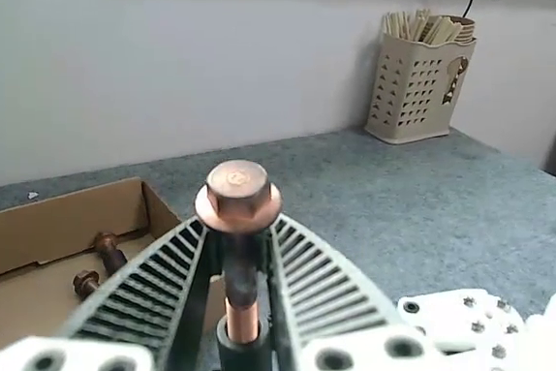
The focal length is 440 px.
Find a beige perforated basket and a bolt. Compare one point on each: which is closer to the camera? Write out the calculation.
Beige perforated basket: pixel (418, 78), depth ≈ 63.8 cm
Bolt: pixel (238, 195), depth ≈ 10.6 cm
Compare the depths: 10.6 < 63.8
Closer: bolt
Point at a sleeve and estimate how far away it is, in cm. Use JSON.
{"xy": [238, 344], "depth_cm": 14.3}
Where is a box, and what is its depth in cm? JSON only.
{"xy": [39, 217], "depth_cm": 35.8}
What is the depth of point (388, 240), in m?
0.45
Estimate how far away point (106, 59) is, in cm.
47.6
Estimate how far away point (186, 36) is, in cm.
51.1
